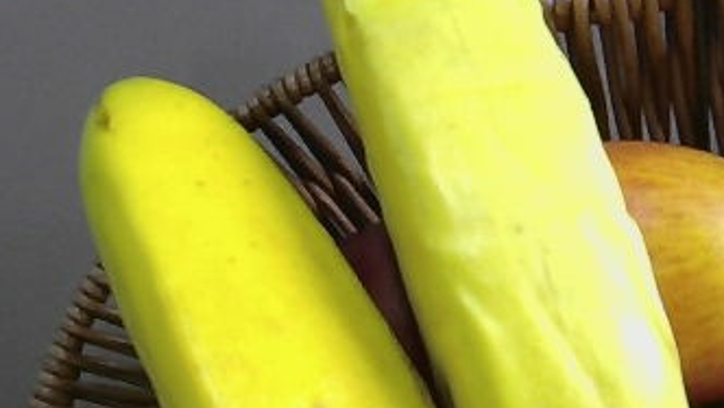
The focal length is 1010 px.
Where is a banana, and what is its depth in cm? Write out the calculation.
Location: (517, 238)
Endpoints: (424, 333), (648, 262)
Size in the image = √((648 − 424)² + (333 − 262)²) = 235 px
Physical size ≈ 3.5 cm
Depth = focal length × physical size / size in the image = 1010 × 3.5 / 235 = 15.0 cm
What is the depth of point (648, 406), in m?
0.14
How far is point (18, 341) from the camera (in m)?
0.29
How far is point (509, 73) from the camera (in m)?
0.16
